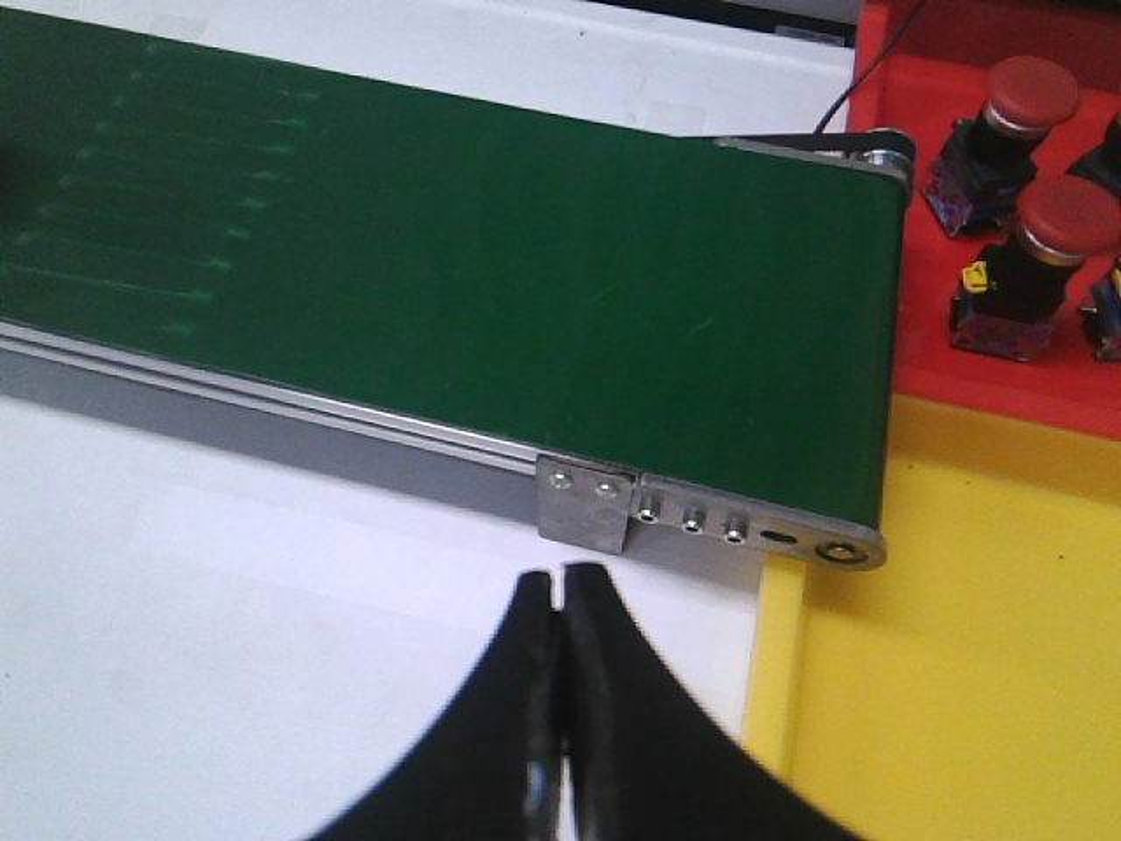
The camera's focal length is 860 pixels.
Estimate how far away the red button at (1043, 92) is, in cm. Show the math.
Real size: about 3.4 cm
Edge pixels: (990, 92), (1078, 92)
Size in the image = 1078 - 990 = 88 px
Depth = focal length * real size / size in the image = 860 * 3.4 / 88 = 33.2 cm
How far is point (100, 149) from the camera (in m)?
0.344
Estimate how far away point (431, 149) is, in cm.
34.6
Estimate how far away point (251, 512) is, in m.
0.346
